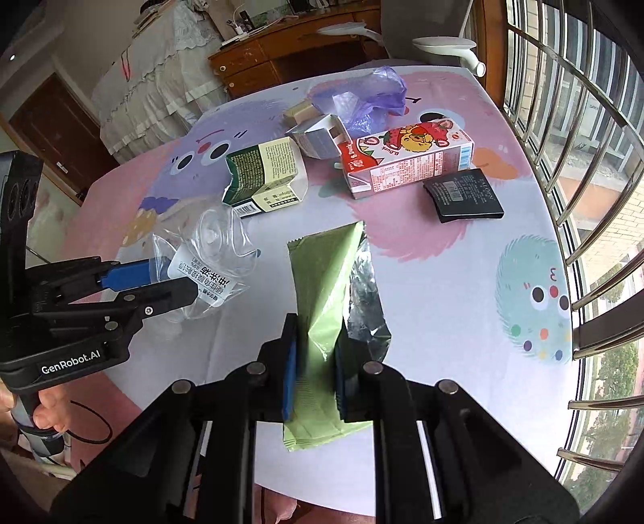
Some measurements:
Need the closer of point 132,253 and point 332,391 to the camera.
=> point 332,391
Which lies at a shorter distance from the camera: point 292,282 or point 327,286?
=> point 327,286
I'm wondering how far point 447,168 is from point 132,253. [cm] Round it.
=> 47 centimeters
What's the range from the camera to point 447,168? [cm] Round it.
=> 22 centimeters
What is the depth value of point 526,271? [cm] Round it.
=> 15 centimeters
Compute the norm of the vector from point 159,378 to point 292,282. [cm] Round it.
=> 19 centimeters
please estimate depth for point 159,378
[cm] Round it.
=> 21 centimeters
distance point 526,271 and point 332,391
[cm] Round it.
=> 19 centimeters
